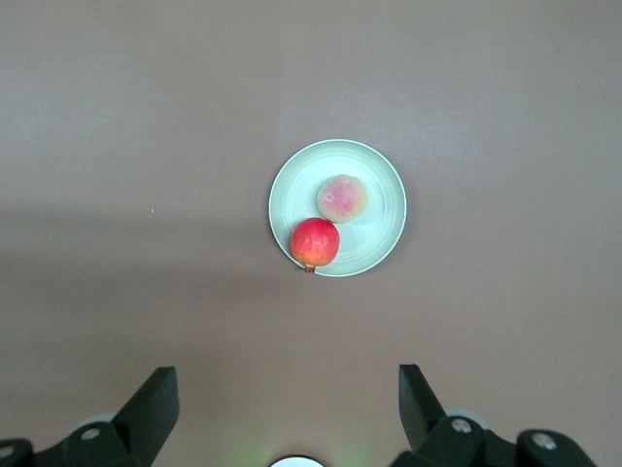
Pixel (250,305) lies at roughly 665 mm from the camera.
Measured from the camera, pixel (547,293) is 646 mm away.
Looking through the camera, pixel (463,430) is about 101 mm away.
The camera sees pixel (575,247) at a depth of 633 mm.
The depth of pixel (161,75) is 610 mm.
